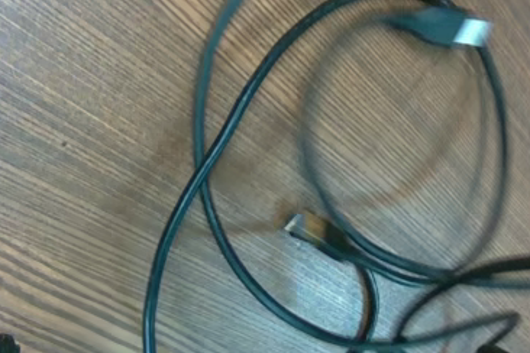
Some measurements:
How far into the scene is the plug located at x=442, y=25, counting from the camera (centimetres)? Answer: 26.4
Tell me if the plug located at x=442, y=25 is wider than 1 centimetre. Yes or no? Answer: yes
